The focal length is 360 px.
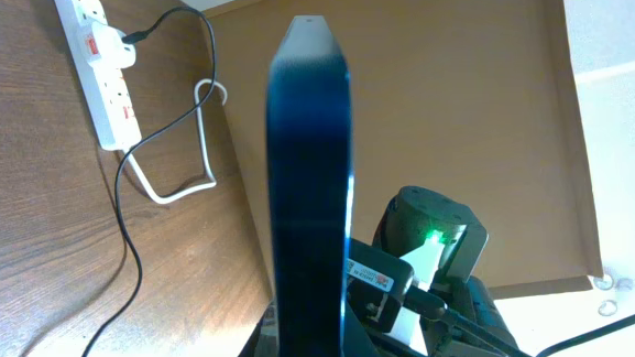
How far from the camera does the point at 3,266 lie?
12.26 inches

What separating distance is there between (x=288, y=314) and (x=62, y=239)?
417 millimetres

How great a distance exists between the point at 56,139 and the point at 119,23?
0.843ft

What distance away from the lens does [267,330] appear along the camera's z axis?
0.069 meters

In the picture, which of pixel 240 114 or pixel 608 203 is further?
pixel 608 203

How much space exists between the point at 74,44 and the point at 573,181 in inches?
37.35

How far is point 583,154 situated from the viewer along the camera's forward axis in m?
0.764

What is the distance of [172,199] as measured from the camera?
58.5cm

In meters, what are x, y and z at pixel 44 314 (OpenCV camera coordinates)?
(-0.265, 0.132, 0.337)

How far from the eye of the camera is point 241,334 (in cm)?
74.1

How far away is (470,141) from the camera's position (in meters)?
0.819

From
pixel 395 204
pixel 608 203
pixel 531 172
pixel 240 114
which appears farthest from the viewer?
pixel 608 203

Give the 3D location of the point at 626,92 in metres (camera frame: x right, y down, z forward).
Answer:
(1.350, -0.377, 1.567)

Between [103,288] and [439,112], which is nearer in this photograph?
[103,288]

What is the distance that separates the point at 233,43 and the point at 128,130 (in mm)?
503

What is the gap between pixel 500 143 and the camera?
2.648ft

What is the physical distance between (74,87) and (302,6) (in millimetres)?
582

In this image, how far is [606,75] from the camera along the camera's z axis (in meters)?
1.564

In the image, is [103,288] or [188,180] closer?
[103,288]

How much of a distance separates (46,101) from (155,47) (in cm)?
29.8

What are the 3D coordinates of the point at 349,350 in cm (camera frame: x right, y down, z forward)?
(0.6, 3.0, 6.1)

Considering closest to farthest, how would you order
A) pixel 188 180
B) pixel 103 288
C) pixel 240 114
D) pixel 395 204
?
pixel 395 204 < pixel 103 288 < pixel 188 180 < pixel 240 114

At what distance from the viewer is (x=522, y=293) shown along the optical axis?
83.6 cm
